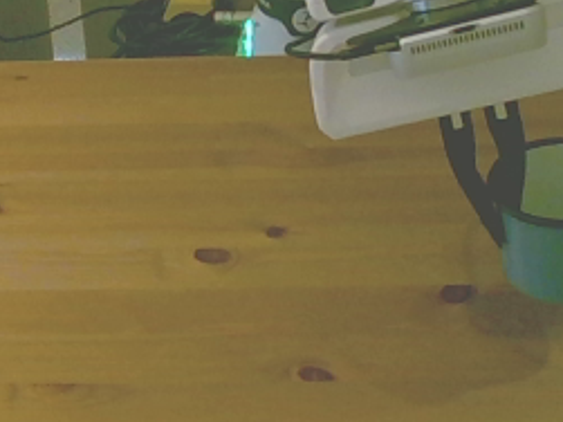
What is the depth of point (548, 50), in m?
0.540
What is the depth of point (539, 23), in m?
0.539
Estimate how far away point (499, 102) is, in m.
0.562
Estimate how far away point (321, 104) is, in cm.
57.5
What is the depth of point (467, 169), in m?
0.578
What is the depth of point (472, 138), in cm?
57.2
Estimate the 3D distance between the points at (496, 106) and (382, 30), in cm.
9.0
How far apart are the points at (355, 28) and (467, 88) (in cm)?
8.1
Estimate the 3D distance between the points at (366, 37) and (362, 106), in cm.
4.7
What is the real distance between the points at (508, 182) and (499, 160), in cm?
1.7
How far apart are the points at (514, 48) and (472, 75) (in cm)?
3.0
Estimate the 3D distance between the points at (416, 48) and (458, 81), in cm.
3.4
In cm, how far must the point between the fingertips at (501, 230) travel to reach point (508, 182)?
4.0
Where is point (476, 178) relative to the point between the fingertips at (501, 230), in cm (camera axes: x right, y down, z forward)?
-2.3, -3.6, -1.8
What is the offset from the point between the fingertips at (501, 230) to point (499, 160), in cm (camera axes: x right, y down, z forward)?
-1.1, -4.8, -2.4
